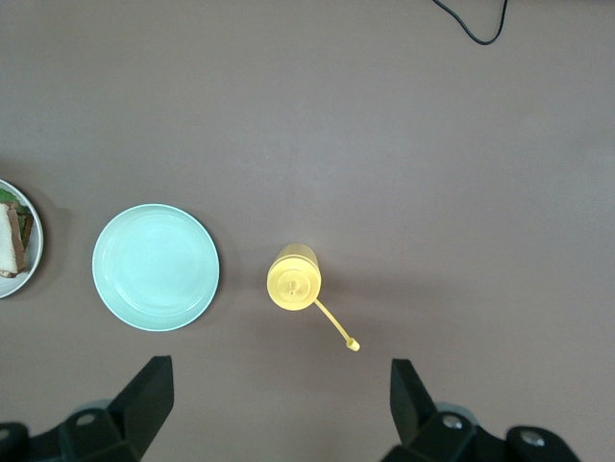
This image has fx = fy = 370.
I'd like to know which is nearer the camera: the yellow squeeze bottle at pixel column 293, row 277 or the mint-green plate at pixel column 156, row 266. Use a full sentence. Of the yellow squeeze bottle at pixel column 293, row 277 and the mint-green plate at pixel column 156, row 266, nearest the camera position is the yellow squeeze bottle.
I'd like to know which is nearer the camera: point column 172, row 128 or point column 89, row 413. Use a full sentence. Of point column 172, row 128 and point column 89, row 413, nearest the camera position is point column 89, row 413.
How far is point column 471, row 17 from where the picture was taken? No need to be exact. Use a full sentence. The estimated depth of point column 471, row 17 from the camera is 56 cm.
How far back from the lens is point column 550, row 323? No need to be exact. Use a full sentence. The camera sees point column 550, row 323 at a depth of 59 cm.
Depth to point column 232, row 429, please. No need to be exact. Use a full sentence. The camera sees point column 232, row 429 at a depth of 61 cm.
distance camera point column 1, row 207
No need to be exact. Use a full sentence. From the lens, point column 1, row 207 is about 54 cm away.
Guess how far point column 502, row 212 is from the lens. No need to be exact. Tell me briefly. The depth of point column 502, row 212 is 58 cm.
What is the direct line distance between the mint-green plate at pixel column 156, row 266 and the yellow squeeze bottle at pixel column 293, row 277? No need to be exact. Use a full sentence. The direct distance between the mint-green plate at pixel column 156, row 266 and the yellow squeeze bottle at pixel column 293, row 277 works out to 28 cm.
